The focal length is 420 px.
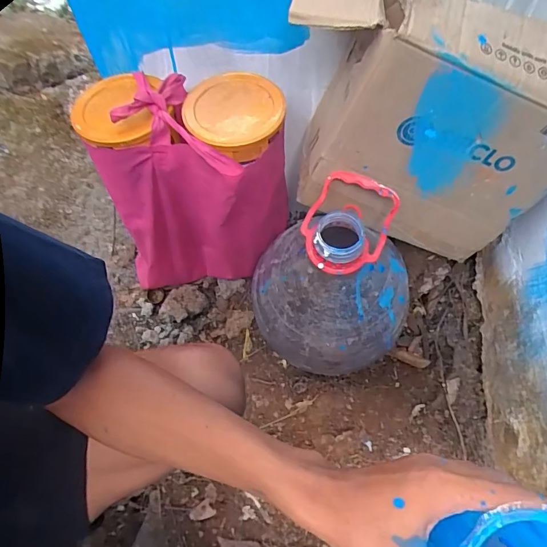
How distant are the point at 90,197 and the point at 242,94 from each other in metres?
0.49

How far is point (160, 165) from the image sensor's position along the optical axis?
55.3cm

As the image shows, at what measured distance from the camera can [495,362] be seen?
63.5 cm

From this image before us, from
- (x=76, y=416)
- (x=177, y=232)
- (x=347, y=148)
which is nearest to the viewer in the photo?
(x=76, y=416)

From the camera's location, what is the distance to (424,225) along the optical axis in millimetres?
585

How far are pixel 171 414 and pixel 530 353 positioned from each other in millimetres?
480

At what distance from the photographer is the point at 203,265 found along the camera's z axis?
2.473 feet

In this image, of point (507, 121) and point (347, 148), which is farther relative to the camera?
point (347, 148)

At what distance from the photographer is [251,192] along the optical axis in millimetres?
606

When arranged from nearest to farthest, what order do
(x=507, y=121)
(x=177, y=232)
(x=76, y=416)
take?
(x=76, y=416), (x=507, y=121), (x=177, y=232)

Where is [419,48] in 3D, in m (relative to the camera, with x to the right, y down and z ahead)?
(0.138, -0.212, 0.400)

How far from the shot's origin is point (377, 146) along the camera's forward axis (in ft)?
1.64

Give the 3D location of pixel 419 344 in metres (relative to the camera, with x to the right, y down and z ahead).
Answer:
(0.262, 0.127, 0.759)

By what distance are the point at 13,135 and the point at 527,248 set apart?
108.4 centimetres

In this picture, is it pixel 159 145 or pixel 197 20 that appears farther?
pixel 197 20

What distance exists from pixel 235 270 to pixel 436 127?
1.361 feet

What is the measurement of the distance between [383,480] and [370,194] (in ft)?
1.23

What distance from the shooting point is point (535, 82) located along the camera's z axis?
42.4 cm

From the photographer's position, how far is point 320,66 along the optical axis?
0.61 meters

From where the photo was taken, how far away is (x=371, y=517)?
26.4 centimetres

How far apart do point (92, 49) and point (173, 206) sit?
27.0 centimetres

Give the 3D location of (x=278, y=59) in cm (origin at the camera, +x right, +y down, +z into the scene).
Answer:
(0.7, -30.8, 60.8)

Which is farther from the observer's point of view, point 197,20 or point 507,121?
point 197,20
